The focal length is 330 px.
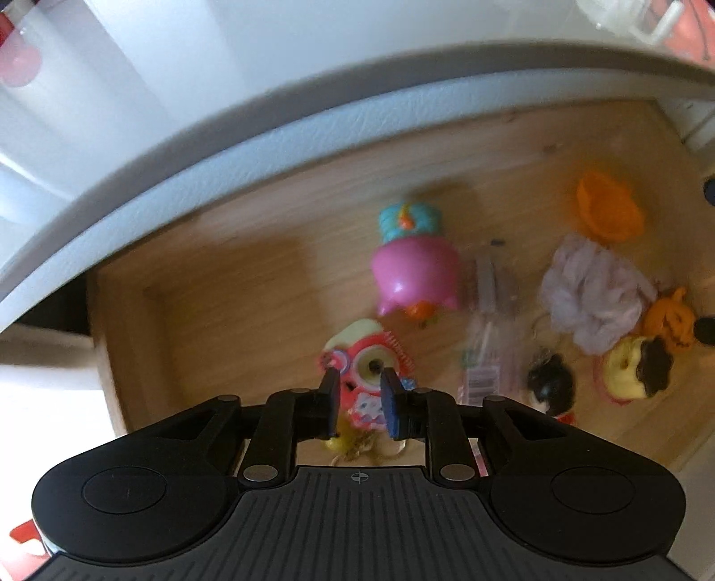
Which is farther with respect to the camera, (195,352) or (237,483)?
(195,352)

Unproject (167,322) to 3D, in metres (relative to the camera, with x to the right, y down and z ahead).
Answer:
(-0.117, 0.017, 0.180)

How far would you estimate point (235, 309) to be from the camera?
0.180 metres

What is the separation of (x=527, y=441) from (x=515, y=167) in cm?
17.9

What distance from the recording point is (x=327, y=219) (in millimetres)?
185

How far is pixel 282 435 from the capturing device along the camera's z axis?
75 millimetres

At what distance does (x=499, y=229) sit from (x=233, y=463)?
178mm

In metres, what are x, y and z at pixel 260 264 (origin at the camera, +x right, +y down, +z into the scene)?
(-0.056, -0.017, 0.183)

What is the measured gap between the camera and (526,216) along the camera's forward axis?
18.3 cm

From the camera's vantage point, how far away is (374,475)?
0.200ft

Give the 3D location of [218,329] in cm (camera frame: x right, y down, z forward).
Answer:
(-8.0, 2.0, 17.9)

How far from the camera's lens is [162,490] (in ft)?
0.156

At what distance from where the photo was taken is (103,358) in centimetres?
12.6

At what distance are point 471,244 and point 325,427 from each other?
5.20 inches

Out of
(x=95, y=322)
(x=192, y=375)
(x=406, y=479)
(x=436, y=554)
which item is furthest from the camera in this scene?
(x=192, y=375)

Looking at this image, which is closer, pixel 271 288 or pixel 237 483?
pixel 237 483

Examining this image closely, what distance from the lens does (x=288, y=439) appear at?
0.073m

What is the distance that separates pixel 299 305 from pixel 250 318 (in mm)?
29

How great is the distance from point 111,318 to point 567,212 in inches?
10.91

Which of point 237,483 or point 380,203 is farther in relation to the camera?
point 380,203

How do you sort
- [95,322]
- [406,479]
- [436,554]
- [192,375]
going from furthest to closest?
[192,375], [95,322], [406,479], [436,554]

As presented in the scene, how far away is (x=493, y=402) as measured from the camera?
0.293ft
